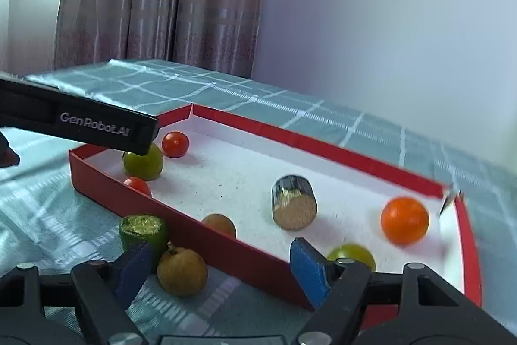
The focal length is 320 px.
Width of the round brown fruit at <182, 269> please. roughly 2.8 centimeters
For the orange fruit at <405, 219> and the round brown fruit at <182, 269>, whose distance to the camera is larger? The farther one is the orange fruit.
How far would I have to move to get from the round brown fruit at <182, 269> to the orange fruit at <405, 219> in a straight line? Roughly 18.0 centimeters in a straight line.
